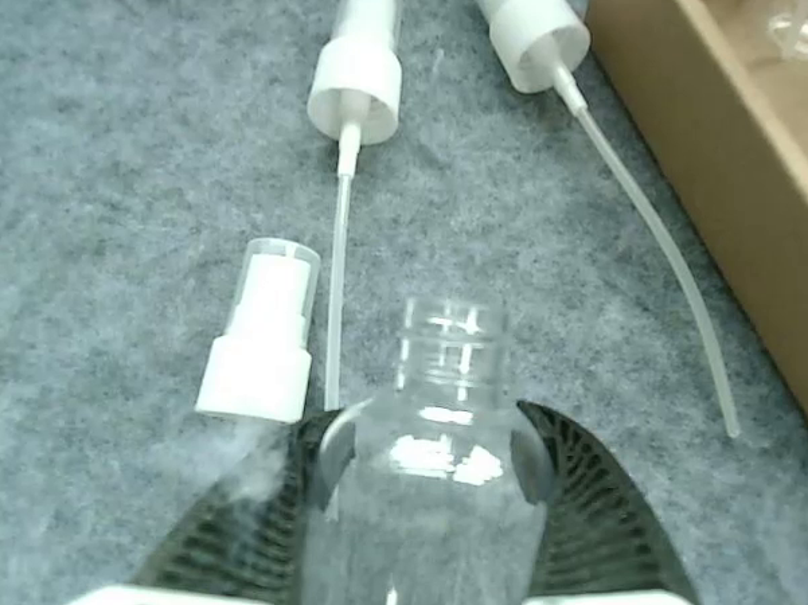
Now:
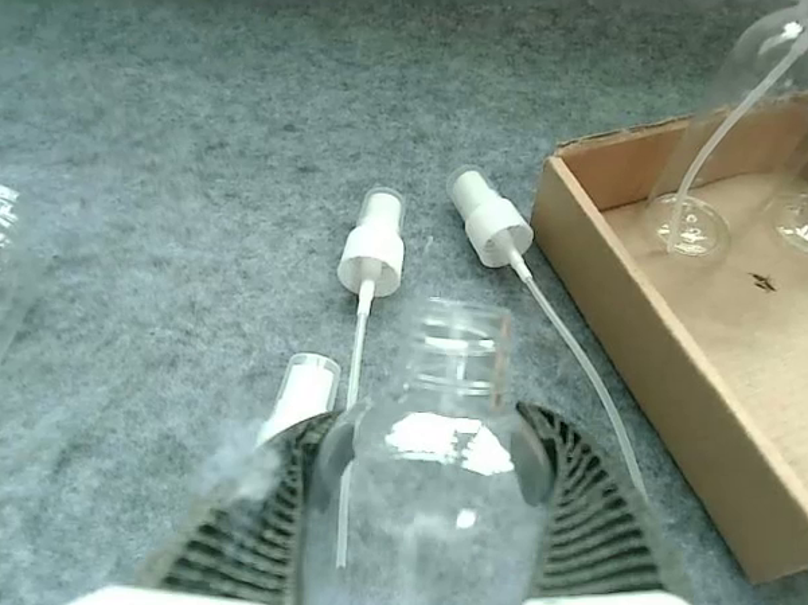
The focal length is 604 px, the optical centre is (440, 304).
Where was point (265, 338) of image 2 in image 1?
[218, 210]
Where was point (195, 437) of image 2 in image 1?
[137, 352]
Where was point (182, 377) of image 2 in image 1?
[112, 269]
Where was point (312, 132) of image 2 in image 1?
out of view
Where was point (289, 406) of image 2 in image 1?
[250, 313]
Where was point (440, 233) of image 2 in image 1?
[454, 44]
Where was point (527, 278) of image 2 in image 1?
[580, 109]
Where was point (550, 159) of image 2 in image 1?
out of view
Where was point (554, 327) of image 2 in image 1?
[616, 179]
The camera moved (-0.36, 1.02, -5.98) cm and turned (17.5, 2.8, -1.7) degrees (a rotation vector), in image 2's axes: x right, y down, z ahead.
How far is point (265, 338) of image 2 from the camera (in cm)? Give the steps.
Match in image 1: (218, 210)
Lens distortion: small
With the camera's turn undone = (218, 210) rotated by (-17.5, -2.8, 1.7) degrees = (184, 389)
Parallax in x = 184 - 265 = -81 px
Pixels from centre = 184 - 440 = -256 px
Depth = (focal length * move right - pixels from centre * move ahead) / parallax = (604 * (-0.36) - (-256) * (-5.98)) / (-81) = (-217.44 - 1530.88) / (-81) = -1748.32 / (-81) = 21.6 cm
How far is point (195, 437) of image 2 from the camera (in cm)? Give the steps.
Match in image 1: (137, 352)
Lens distortion: small
With the camera's turn undone = (137, 352) rotated by (-17.5, -2.8, 1.7) degrees = (70, 542)
Parallax in x = 70 - 195 = -125 px
Pixels from centre = 70 - 440 = -370 px
Depth = (focal length * move right - pixels from centre * move ahead) / parallax = (604 * (-0.36) - (-370) * (-5.98)) / (-125) = (-217.44 - 2212.6) / (-125) = -2430.04 / (-125) = 19.4 cm
